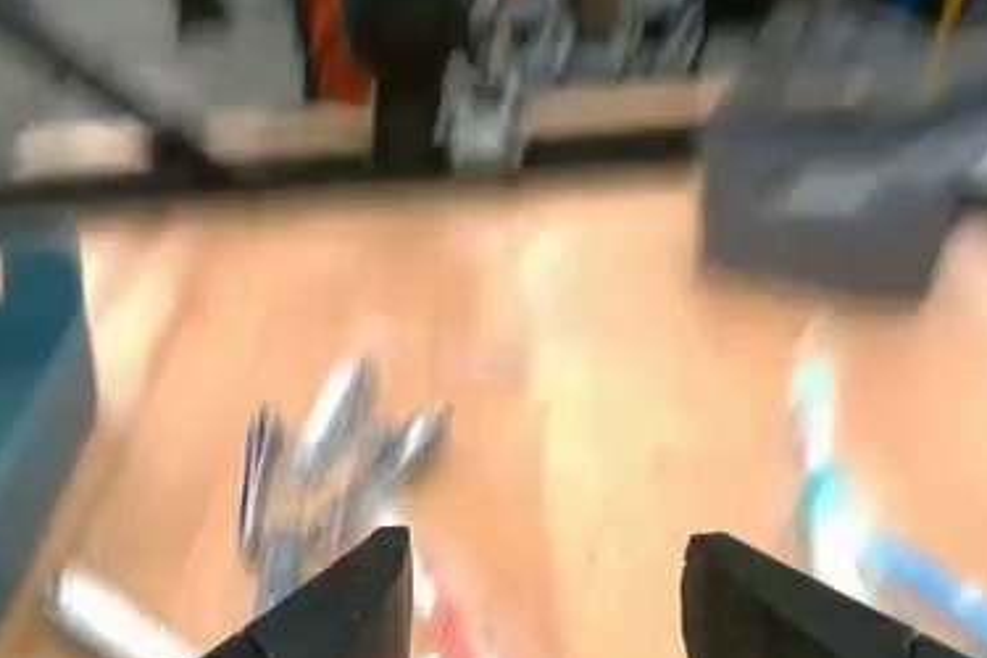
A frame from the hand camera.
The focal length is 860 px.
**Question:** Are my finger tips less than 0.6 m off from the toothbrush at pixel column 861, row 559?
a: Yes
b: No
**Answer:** a: Yes

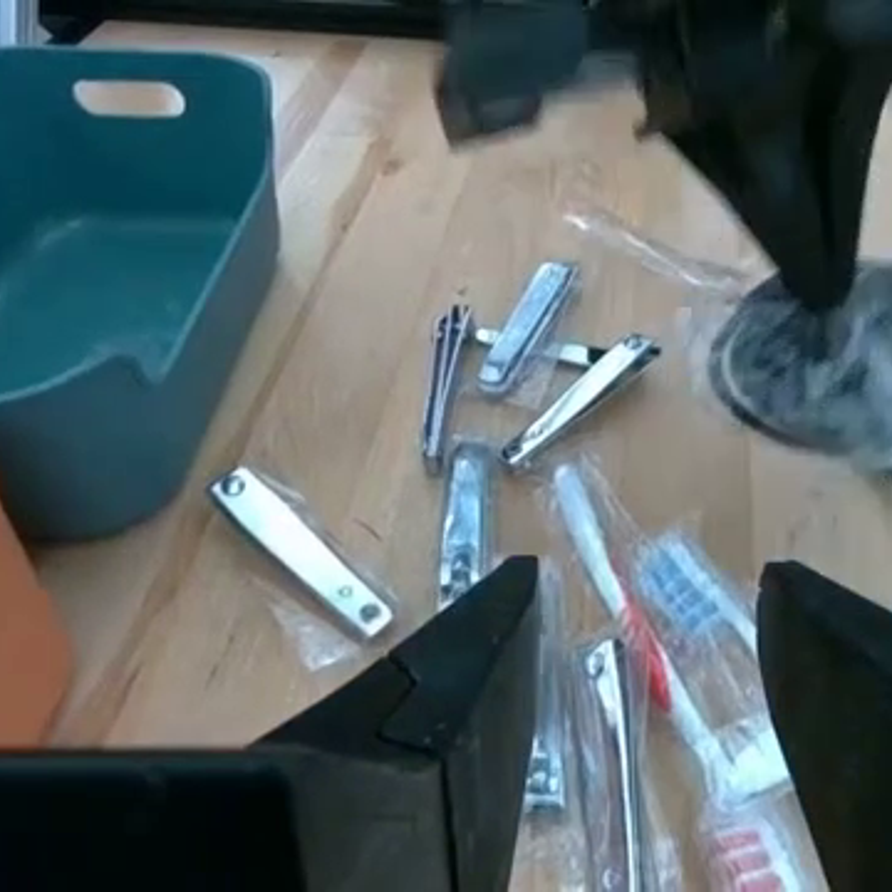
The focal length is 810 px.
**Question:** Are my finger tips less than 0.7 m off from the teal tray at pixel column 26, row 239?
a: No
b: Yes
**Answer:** b: Yes

